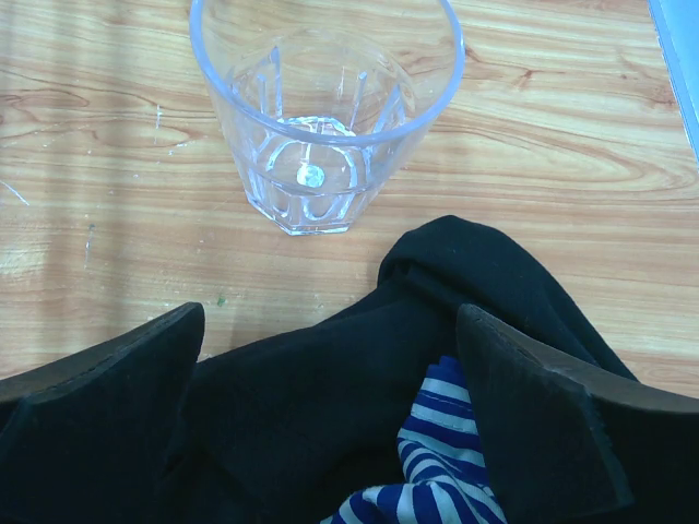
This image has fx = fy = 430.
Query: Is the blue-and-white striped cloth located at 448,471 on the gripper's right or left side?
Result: right
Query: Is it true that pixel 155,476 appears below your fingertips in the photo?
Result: yes
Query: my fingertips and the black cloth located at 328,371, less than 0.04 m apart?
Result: yes
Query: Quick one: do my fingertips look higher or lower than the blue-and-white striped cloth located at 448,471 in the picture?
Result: higher
